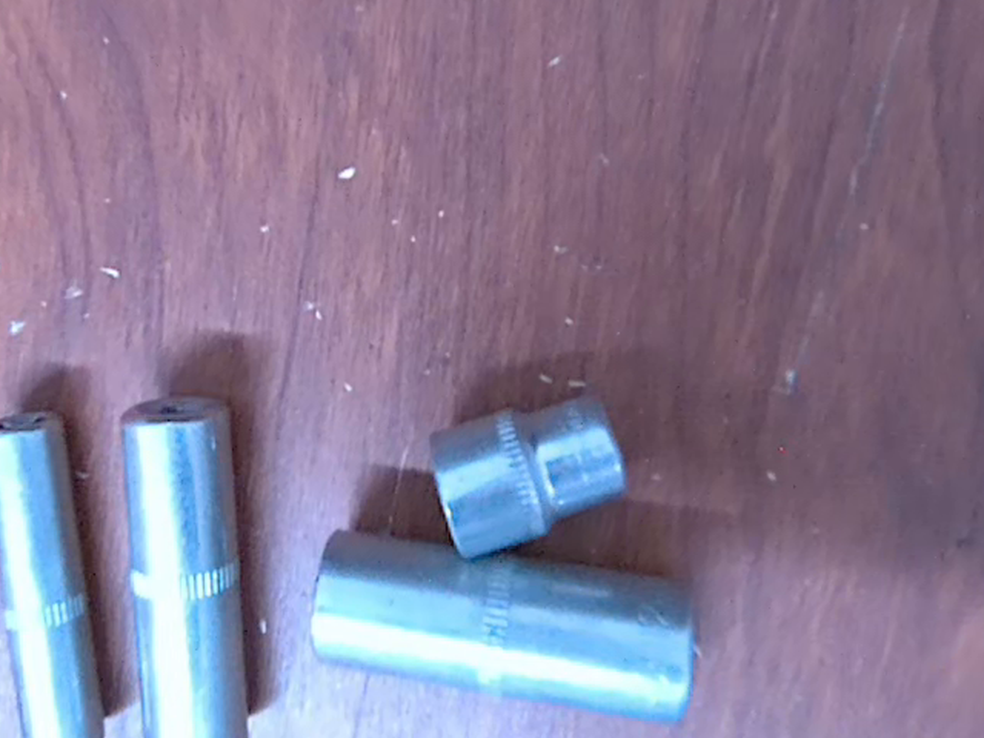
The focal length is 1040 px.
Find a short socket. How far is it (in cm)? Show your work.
Location: (517, 465)
Edge pixels: (441, 499), (617, 445)
Apparent span = √((617 - 441)² + (499 - 445)²) = 184 px
Real span ≈ 2.2 cm
Depth = focal length × real span / apparent span = 1040 × 2.2 / 184 = 12.4 cm
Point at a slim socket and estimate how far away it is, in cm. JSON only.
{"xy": [46, 606], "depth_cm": 14.7}
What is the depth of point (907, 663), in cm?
13.2
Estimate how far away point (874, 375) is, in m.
0.129
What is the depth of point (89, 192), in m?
0.148
